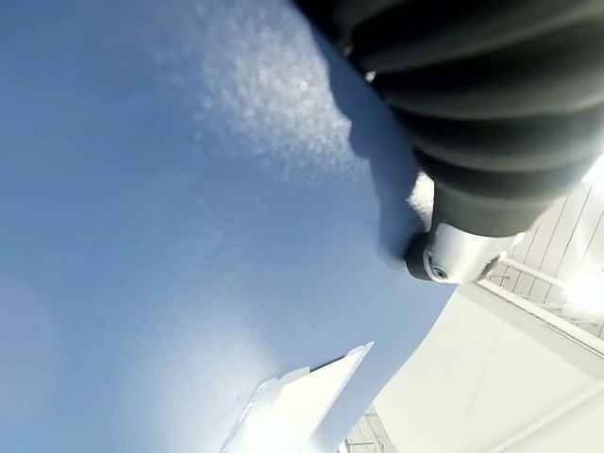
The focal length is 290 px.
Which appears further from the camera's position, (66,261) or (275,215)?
(275,215)

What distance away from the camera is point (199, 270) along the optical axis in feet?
0.223

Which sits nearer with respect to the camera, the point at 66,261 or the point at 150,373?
the point at 66,261

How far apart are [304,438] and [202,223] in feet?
0.471

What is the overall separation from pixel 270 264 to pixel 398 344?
105 mm

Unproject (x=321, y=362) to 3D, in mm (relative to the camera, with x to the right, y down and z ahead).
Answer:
(5, 49, 119)

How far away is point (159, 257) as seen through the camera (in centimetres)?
6.1

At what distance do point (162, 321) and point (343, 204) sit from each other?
0.053 metres

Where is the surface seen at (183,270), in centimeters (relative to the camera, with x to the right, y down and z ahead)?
(-2.8, 0.6, 6.6)

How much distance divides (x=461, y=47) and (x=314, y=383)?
12.3 centimetres

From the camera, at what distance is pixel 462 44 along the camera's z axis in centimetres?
4.6

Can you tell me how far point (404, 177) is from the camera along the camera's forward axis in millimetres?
84

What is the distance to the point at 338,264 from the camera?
0.304 feet

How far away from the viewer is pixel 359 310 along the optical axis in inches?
4.52

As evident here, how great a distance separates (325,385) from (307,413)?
19 mm

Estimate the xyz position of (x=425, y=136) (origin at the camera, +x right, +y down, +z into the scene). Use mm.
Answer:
(26, -23, 65)

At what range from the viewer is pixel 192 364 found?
0.083m

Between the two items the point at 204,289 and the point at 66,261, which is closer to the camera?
the point at 66,261

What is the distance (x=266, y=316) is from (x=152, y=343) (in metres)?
0.030

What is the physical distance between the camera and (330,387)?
0.455ft

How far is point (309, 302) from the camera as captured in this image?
95 mm
